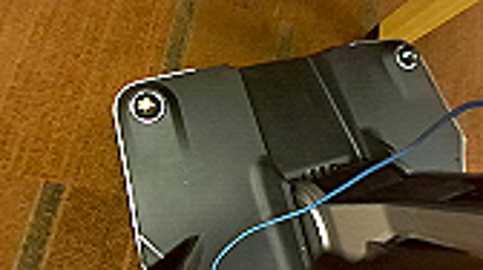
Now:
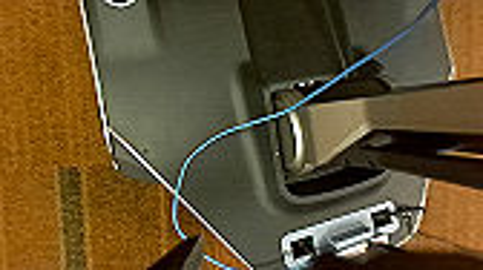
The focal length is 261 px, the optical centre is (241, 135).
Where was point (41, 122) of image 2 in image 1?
[47, 135]
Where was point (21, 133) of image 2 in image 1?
[25, 141]
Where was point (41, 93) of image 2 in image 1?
[59, 109]
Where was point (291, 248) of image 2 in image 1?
out of view
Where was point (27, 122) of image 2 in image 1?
[35, 133]
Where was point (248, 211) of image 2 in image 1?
out of view
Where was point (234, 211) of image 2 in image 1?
out of view
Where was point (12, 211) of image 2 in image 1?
out of view
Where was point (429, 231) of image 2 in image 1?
out of view
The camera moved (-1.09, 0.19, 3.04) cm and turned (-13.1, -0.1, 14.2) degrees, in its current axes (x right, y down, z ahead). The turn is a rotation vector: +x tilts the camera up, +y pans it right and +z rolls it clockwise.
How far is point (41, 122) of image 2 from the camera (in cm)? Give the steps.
Same point in image 1: (47, 135)
Lens distortion: small
With the camera's turn undone = (47, 135) rotated by (13.1, 0.1, -14.2) degrees = (45, 123)
Disparity in x = 45 - 41 = 4 px, too small to triangulate
Depth ~ 59.2 cm
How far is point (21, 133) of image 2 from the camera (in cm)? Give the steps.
Same point in image 1: (25, 141)
Lens distortion: small
With the camera's turn undone = (25, 141) rotated by (13.1, 0.1, -14.2) degrees = (27, 135)
Disparity in x = 27 - 21 = 6 px, too small to triangulate
Depth ~ 58.4 cm
